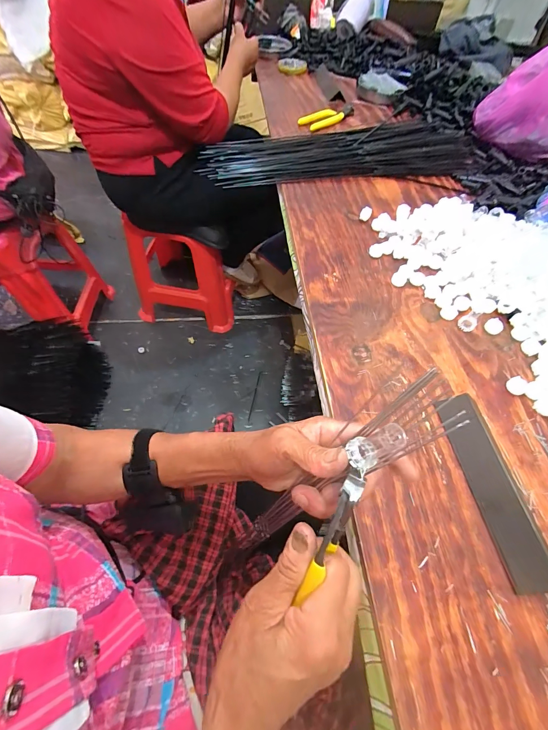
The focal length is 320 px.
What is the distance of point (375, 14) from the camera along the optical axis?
1.06 meters

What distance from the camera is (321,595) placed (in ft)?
0.70

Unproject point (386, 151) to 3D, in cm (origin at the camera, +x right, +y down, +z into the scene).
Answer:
(23.9, -45.6, 68.7)

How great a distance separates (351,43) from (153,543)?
4.658 feet

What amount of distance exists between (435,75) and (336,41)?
1.224ft

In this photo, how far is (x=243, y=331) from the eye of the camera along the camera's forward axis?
1.36 m

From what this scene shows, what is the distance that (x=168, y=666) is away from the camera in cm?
34.9

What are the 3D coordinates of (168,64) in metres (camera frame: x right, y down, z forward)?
(-0.198, -0.567, 0.609)

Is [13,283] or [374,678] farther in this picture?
[13,283]

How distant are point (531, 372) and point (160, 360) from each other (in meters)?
1.15

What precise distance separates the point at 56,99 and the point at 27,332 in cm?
159.4

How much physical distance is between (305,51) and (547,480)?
1.31 m

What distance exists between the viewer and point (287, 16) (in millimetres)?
1051

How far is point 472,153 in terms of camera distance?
71.1 centimetres

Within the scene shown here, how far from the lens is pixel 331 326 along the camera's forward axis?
461 millimetres

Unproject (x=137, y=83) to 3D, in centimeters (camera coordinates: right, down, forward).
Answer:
(-26.7, -55.1, 63.2)

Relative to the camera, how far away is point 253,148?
700 millimetres

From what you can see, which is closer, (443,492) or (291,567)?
(291,567)

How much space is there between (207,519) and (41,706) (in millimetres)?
230

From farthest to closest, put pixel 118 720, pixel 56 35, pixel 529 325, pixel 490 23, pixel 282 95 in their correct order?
1. pixel 490 23
2. pixel 282 95
3. pixel 56 35
4. pixel 529 325
5. pixel 118 720

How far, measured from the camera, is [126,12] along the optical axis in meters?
0.54

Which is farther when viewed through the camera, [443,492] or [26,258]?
[26,258]

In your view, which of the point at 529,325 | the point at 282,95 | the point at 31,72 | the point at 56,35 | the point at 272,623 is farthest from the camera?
the point at 31,72
